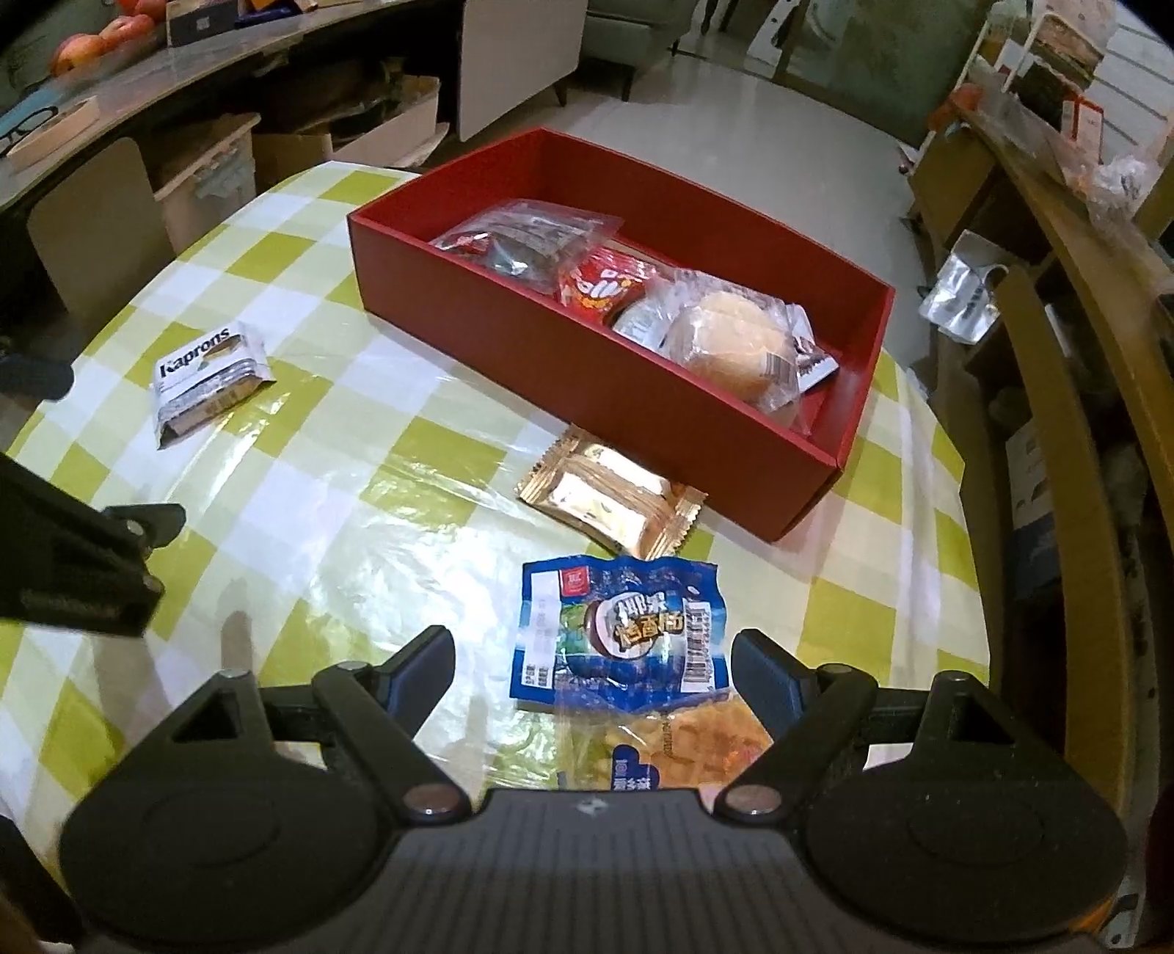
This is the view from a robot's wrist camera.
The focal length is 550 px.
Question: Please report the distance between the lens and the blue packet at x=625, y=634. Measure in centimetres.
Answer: 21.3 cm

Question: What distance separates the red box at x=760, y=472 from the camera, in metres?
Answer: 0.228 m

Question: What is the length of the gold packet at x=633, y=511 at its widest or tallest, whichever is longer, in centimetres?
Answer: 7.8 cm

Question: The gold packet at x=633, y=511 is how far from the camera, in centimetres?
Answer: 24.8 cm

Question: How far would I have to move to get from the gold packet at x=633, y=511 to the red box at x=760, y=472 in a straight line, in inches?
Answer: 2.4 in

